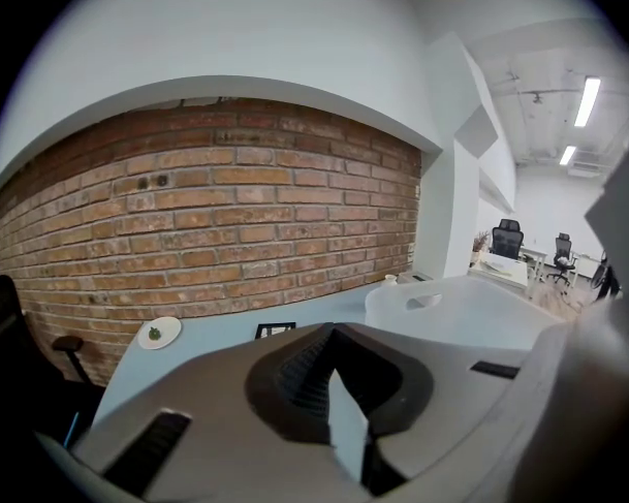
### Let me know the depth of the spot at 385,194. (in millimeters)
594 mm.

### Less than 1000 mm between the lens and the spot at 385,163? Yes or no?
Yes.

### How far is the spot at 206,292 from me, looking through this camera, in millimeters?
442 mm.

### Looking at this photo, would you say the spot at 384,250 is nearer to the camera than the spot at 392,358? Yes or no?
No.

### What's the camera depth reading for the spot at 244,293, in millimeters?
489 mm.

